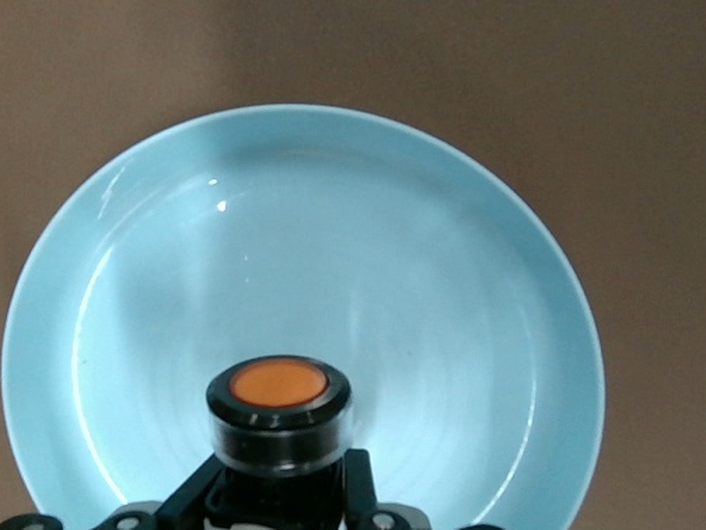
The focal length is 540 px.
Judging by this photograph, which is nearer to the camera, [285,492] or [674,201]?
[285,492]

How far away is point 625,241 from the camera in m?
0.172

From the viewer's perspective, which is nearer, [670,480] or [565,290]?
[565,290]

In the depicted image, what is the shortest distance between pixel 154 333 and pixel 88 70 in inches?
3.31

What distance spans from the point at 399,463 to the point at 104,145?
14.2cm

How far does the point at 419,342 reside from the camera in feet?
0.572

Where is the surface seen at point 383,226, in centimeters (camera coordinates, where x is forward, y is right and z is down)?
(16.6, 0.9, -1.1)

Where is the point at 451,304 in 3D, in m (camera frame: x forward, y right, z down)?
(0.171, 0.030, 0.013)

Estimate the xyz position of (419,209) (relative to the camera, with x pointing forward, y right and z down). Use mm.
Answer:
(163, 19, -16)

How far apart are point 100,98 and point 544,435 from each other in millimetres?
175

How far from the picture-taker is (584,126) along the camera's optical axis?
16.6 centimetres

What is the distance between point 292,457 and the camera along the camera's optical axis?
11.0 centimetres

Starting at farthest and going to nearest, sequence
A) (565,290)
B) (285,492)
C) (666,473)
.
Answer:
(666,473) > (565,290) > (285,492)

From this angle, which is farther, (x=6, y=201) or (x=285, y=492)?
(x=6, y=201)

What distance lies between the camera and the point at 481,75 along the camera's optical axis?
164mm

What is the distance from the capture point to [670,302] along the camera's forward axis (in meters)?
0.176

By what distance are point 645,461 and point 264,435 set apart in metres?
0.144

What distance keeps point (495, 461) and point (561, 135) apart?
0.106 metres

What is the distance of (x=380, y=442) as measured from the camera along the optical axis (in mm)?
181

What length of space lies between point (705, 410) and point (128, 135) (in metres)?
0.207

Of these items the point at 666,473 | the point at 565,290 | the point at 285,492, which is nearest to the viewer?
the point at 285,492

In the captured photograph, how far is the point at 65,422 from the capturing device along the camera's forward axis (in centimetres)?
17.5

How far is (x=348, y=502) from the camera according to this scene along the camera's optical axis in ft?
0.410
